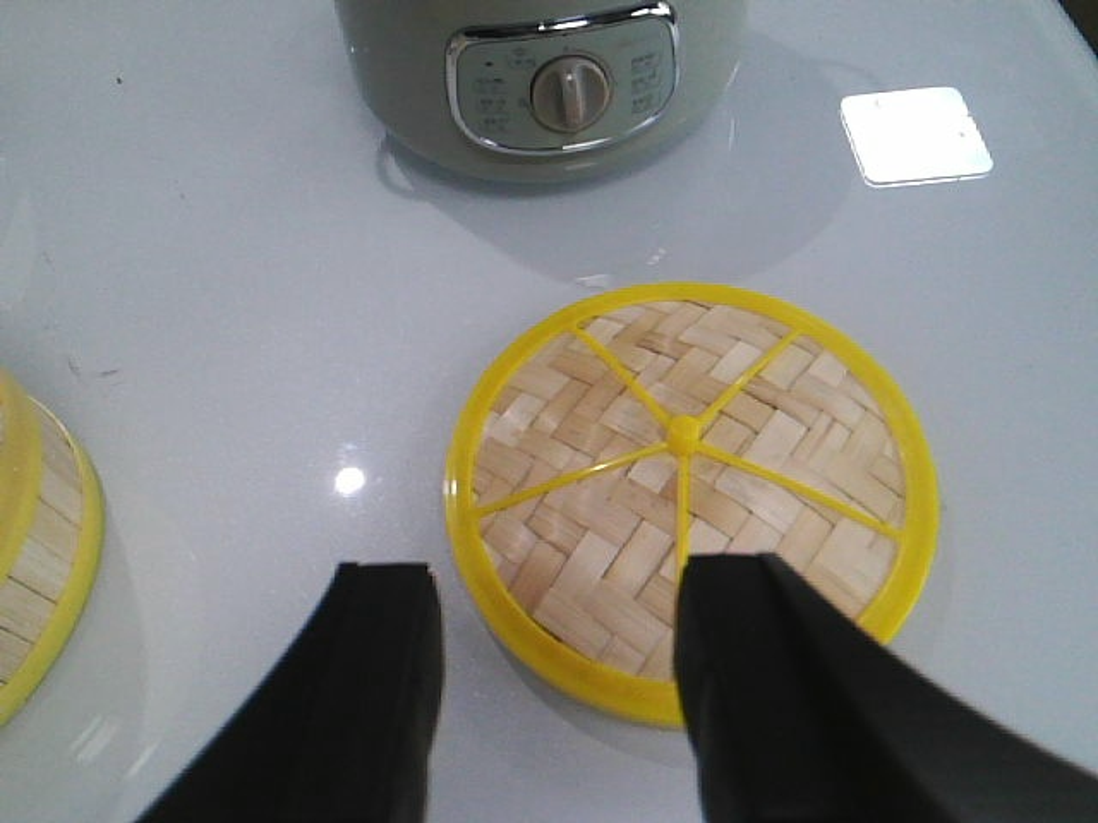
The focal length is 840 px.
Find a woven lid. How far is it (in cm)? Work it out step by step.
Pixel: (664, 424)
Edge pixels: (465, 578), (904, 401)
Apparent span = √((904 - 465)² + (578 - 401)²) = 473 px
True span ≈ 21.9 cm
Distance = focal length × true span / apparent span = 840 × 21.9 / 473 = 38.9 cm
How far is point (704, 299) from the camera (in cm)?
43.9
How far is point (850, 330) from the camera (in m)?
0.450
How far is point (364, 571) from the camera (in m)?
0.107
